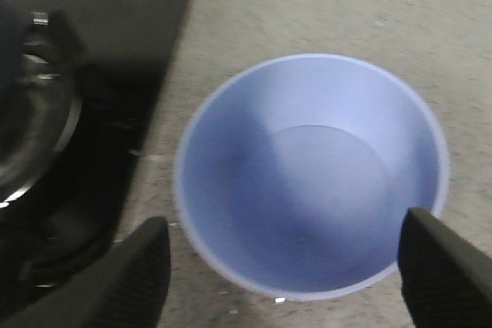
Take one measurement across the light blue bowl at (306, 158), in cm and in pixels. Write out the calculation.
Physical size ~ 14.9 cm
Opposite edges: (226, 277), (390, 73)
Size in the image = sqrt((390 - 226)**2 + (277 - 73)**2) = 262 px
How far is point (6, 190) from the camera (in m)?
0.313
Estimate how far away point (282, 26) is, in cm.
39.6
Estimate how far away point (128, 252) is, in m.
0.092
